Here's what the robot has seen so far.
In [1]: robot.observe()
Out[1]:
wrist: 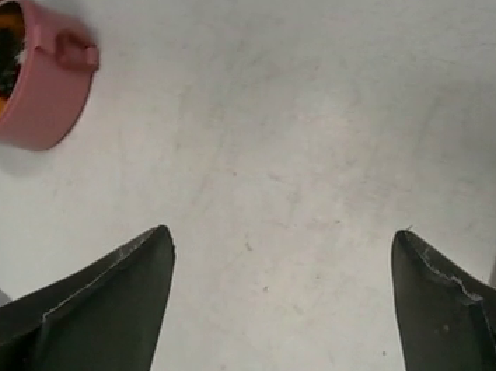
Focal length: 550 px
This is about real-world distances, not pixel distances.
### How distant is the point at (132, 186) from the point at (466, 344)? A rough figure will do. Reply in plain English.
42 centimeters

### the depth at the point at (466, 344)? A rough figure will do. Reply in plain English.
I'd say 8 centimeters.

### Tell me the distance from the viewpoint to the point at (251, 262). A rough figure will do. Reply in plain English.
Depth: 39 centimeters.

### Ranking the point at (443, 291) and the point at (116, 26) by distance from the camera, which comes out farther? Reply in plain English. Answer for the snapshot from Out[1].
The point at (116, 26) lies farther out.

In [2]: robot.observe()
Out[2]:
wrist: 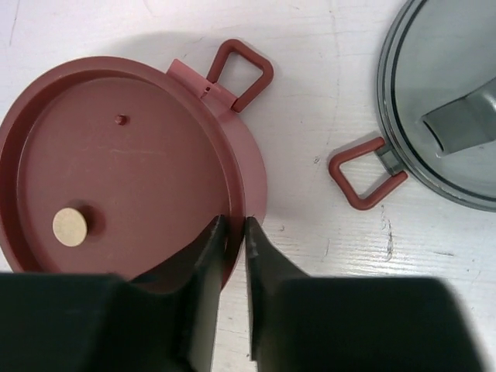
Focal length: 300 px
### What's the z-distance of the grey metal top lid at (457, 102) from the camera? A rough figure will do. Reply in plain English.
About 14 centimeters from the camera.

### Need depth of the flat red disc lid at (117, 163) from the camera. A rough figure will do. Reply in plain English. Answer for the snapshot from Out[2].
15 centimeters or so.

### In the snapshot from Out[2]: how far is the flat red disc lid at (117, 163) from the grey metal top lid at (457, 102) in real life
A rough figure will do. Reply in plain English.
Estimated: 17 centimeters.

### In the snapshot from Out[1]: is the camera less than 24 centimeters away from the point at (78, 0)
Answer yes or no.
No

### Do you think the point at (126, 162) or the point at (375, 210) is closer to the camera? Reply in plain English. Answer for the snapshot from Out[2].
The point at (126, 162), I think.

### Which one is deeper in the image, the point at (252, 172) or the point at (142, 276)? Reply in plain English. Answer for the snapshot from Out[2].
The point at (252, 172) is further.

